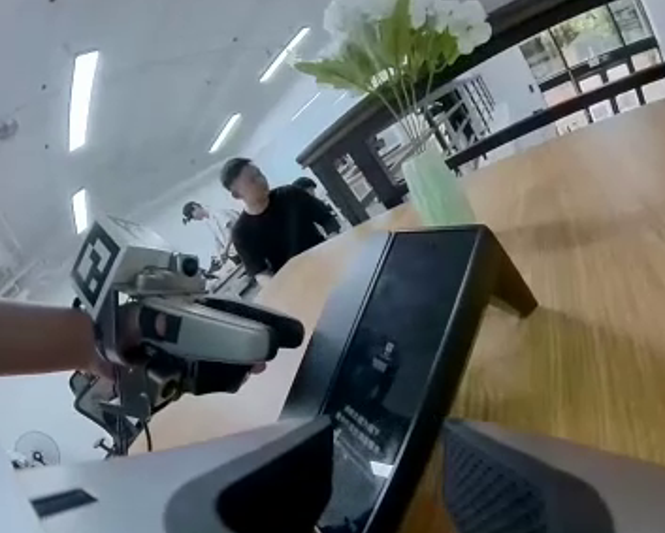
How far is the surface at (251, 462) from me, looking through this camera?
Around 0.06 m
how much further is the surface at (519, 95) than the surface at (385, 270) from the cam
Around 3.92 m
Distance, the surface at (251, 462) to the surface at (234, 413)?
Around 0.37 m
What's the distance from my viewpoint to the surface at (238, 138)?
Around 5.47 m
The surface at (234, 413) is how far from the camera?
Around 0.37 m
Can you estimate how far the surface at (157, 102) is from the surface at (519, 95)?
Around 6.15 m
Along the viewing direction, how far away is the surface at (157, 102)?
Around 3.94 m
